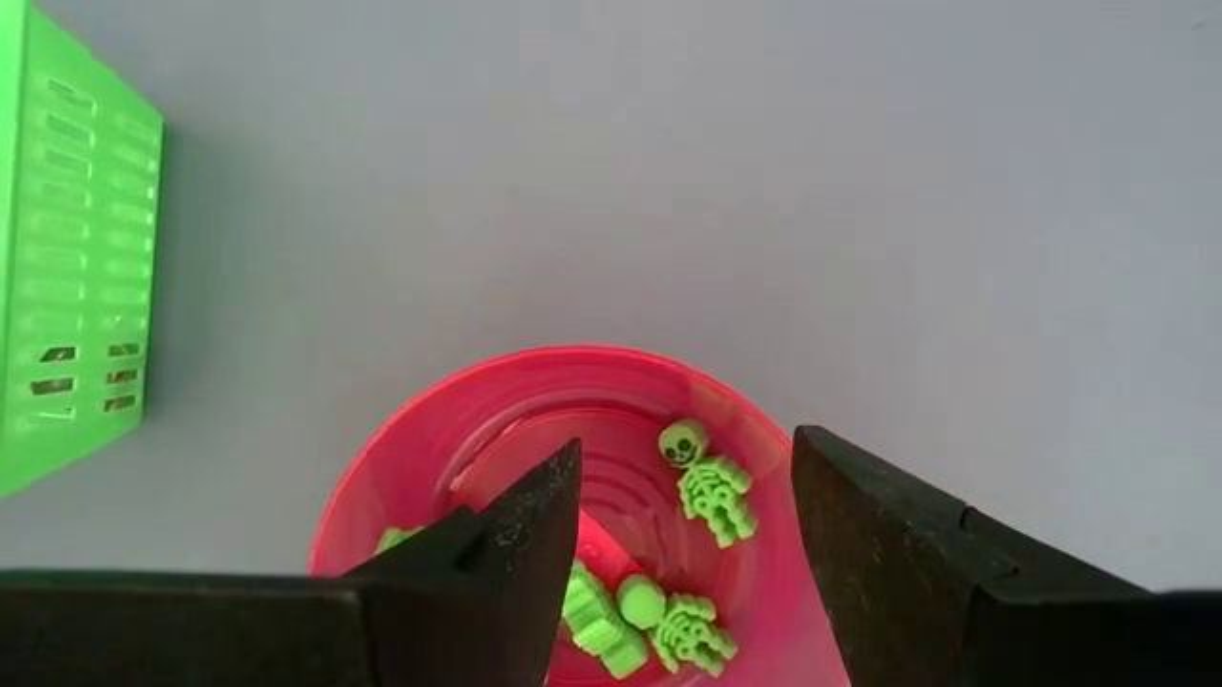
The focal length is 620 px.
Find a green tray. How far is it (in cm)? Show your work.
Pixel: (77, 249)
Edge pixels: (82, 46), (82, 457)
Apparent size = 457 - 46 = 411 px
Physical size ≈ 9.2 cm
Depth = focal length × physical size / apparent size = 620 × 9.2 / 411 = 13.9 cm
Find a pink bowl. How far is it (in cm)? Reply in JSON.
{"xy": [571, 413], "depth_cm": 17.0}
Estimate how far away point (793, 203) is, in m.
0.177
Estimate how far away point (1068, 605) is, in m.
0.048
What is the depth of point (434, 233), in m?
0.174
